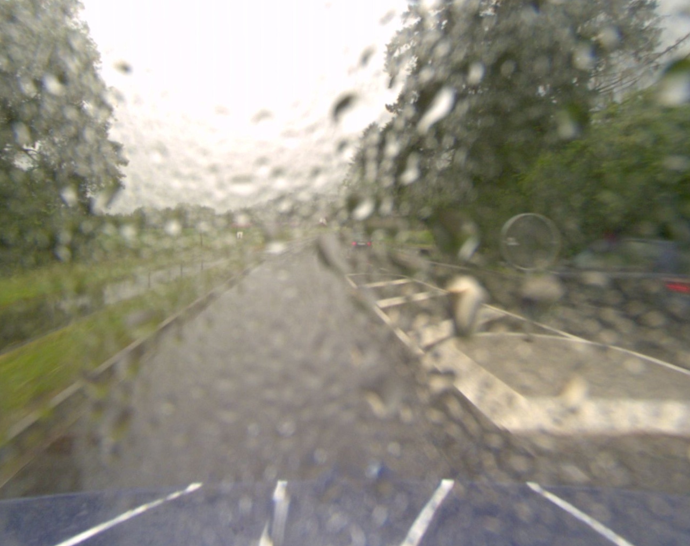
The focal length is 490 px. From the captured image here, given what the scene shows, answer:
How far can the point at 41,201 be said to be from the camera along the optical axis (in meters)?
20.4

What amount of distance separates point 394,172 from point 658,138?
69.8 feet

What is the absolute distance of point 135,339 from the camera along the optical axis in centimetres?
678

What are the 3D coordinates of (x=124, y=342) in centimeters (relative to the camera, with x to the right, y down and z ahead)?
(-316, 98, 662)

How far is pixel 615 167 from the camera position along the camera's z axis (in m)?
15.0

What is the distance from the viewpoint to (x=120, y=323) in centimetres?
777

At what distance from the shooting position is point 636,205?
45.2 ft

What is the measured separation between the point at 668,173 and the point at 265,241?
3973 centimetres

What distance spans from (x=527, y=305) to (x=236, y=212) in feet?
100

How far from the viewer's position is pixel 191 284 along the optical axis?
1302cm

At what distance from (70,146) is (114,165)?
2.99 metres

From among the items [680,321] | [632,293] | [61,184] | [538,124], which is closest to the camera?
[680,321]

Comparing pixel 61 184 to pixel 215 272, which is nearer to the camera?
pixel 215 272

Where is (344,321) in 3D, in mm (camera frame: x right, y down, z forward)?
(-109, 861, 9196)

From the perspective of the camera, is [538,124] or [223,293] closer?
[223,293]

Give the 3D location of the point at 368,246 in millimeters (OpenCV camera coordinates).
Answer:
(1138, -1773, 31401)

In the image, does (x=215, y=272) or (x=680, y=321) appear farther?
(x=215, y=272)

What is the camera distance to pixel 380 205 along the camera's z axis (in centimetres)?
7757

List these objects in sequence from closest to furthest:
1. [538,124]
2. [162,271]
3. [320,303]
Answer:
1. [320,303]
2. [162,271]
3. [538,124]

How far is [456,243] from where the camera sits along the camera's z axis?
3264 cm

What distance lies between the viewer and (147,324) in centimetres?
777

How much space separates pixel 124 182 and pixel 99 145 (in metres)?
4.26

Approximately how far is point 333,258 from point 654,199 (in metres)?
16.5
